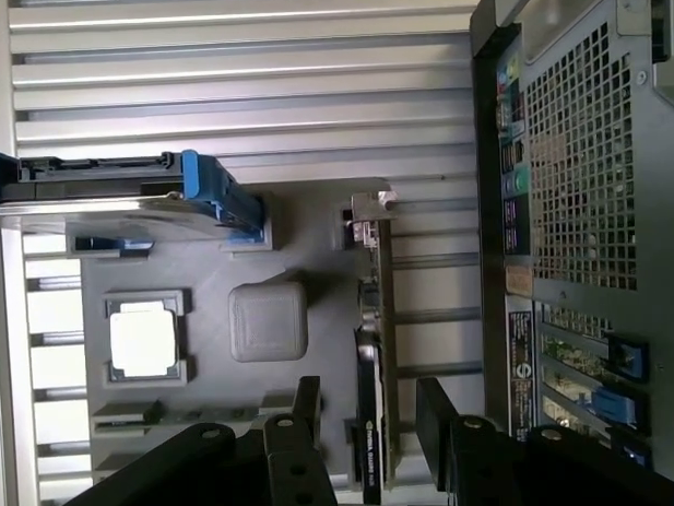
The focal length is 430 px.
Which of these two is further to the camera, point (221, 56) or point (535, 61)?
point (221, 56)

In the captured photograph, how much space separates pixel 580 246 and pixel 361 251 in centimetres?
14.2

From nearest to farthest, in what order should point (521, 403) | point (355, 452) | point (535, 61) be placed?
point (535, 61) < point (355, 452) < point (521, 403)

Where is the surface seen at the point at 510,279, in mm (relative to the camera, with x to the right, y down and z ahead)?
(114, 17, 282)

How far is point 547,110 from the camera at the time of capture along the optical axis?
0.23 meters

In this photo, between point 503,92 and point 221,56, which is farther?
point 221,56

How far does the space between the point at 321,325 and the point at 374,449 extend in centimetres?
9.7

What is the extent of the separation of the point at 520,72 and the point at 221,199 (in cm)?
20.0

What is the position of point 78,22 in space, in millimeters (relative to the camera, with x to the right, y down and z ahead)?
(-186, -166, 307)

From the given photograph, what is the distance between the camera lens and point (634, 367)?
0.535 feet

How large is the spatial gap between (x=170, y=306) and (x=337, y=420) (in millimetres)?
139

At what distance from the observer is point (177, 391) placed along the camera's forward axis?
295 millimetres

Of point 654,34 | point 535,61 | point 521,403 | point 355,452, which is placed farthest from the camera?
point 521,403

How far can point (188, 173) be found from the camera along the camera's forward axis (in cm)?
14.1

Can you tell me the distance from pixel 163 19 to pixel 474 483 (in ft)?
1.13

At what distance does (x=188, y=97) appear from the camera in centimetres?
30.7

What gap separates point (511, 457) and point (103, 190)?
0.485 ft

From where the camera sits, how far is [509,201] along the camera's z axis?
27.9cm

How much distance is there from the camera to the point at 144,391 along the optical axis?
0.29m

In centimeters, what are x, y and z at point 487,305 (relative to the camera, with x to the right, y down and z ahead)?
(10.2, 3.6, 29.2)

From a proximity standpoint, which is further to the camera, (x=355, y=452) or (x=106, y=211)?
(x=355, y=452)

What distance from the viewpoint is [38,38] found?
0.31 metres

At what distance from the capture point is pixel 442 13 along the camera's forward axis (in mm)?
306
